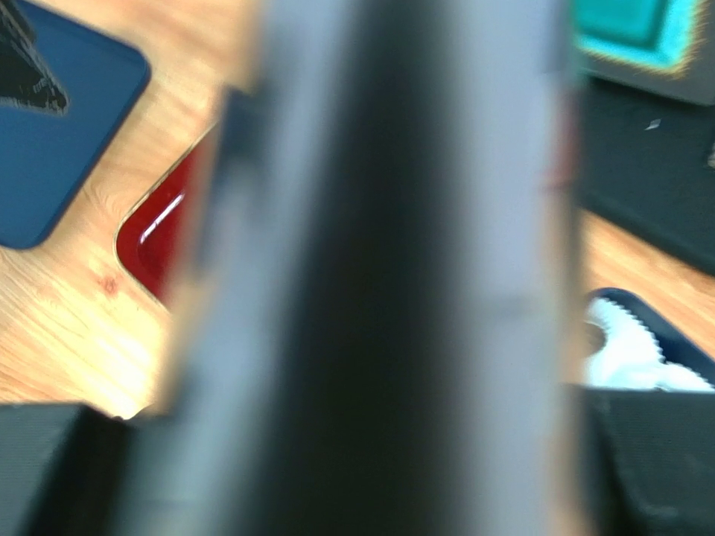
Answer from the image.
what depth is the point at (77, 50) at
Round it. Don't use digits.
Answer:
thirty-nine centimetres
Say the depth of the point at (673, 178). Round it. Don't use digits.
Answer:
thirty-four centimetres
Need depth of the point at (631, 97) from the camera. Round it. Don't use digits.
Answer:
thirty-six centimetres
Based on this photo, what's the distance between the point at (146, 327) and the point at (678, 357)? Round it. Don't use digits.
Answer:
thirty-six centimetres
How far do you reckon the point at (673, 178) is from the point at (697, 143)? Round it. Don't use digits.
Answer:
three centimetres
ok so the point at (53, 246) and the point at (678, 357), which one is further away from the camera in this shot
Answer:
the point at (53, 246)
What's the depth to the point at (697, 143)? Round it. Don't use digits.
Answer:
thirty-five centimetres
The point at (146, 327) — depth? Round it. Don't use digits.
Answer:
thirty-four centimetres
